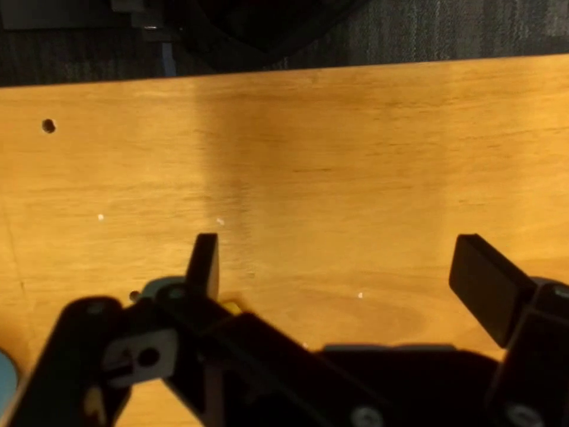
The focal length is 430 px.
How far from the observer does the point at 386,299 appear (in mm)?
335

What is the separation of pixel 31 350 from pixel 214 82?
0.241m

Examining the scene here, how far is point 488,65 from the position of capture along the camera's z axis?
0.301m

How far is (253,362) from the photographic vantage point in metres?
0.082

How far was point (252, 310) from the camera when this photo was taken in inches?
12.90

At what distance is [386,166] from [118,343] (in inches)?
9.70

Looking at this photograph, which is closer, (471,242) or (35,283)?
(471,242)

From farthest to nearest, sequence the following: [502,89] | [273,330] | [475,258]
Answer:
1. [502,89]
2. [475,258]
3. [273,330]

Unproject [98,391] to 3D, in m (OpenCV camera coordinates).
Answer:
(-0.035, 0.033, 0.080)

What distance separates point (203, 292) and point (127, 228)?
0.207 metres

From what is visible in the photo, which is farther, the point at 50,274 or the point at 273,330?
the point at 50,274

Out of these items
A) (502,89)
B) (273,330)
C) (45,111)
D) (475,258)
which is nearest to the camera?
(273,330)

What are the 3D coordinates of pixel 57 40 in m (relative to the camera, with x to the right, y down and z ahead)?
(-0.540, -0.412, 1.009)

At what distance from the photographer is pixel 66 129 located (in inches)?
11.15

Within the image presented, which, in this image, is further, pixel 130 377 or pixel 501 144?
pixel 501 144

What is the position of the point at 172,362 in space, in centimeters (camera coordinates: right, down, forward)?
(-3.0, 4.0, 11.5)

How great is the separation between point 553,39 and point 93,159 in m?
1.177

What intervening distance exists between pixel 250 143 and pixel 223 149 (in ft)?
0.063

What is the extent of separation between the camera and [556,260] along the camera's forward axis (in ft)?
1.111

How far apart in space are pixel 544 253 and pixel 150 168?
29.6 centimetres

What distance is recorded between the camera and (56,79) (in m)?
1.027

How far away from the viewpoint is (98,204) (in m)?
0.297

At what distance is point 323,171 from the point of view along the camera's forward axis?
307mm
